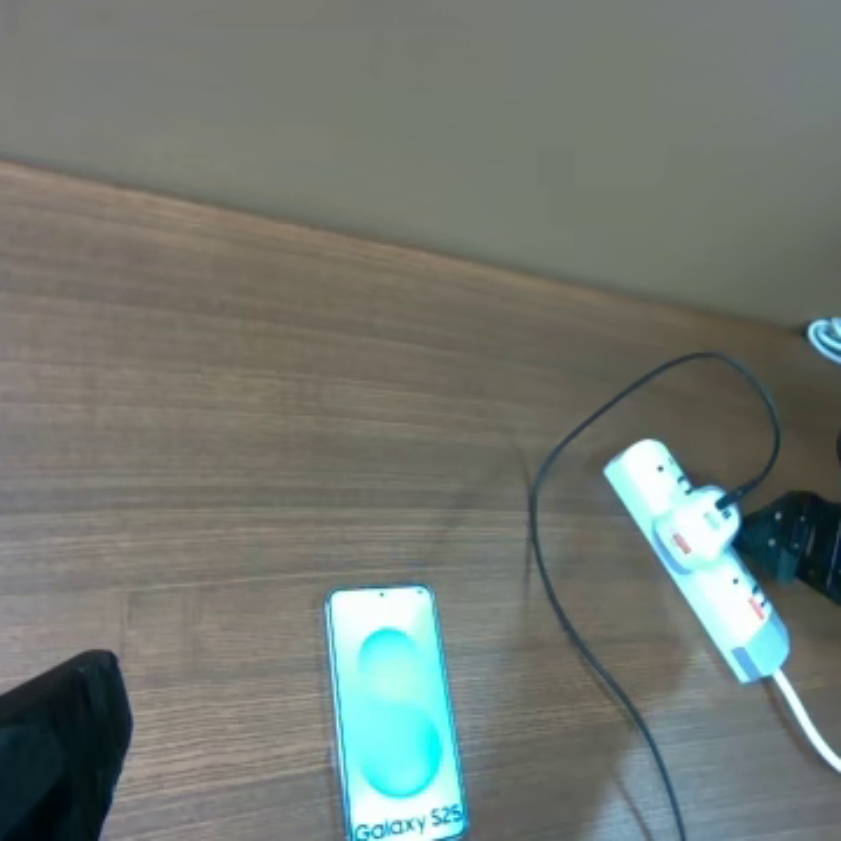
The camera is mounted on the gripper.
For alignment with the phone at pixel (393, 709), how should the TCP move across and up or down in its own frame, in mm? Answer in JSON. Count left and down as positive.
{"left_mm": 62, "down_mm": 272}
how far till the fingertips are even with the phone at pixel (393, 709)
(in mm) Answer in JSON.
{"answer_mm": 252}
